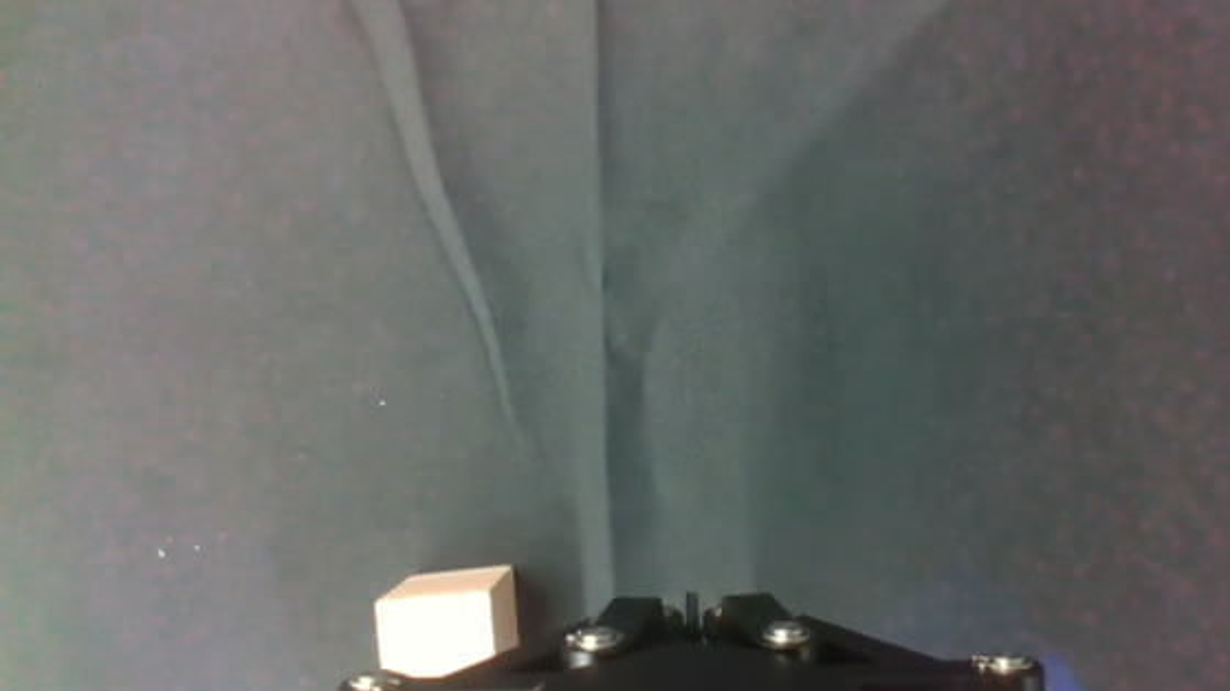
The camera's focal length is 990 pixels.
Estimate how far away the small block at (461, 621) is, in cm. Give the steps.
Real size ~ 3.6 cm
Opposite edges: (378, 631), (515, 616)
Size in pixels = sqrt((515 - 378)**2 + (631 - 616)**2) = 138 px
Depth = focal length * real size / size in pixels = 990 * 3.6 / 138 = 25.8 cm
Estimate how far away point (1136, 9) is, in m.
0.28
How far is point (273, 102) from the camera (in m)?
0.29
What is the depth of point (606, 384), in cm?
28.5
